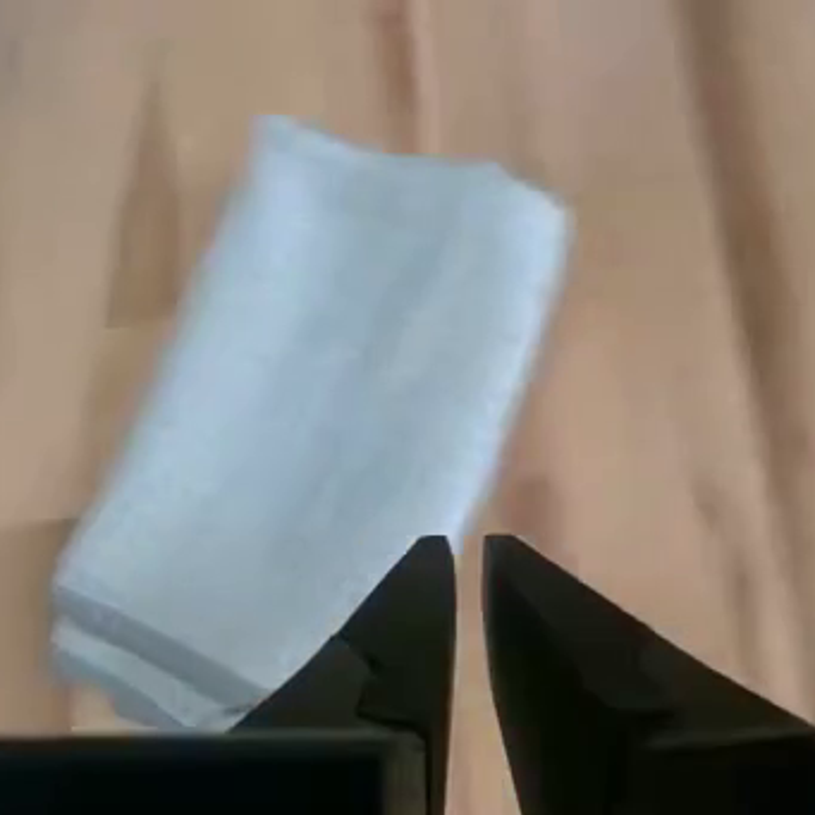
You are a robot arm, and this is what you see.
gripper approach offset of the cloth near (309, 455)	12.8cm
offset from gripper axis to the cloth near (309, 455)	Left: 3.8cm and down: 3.6cm
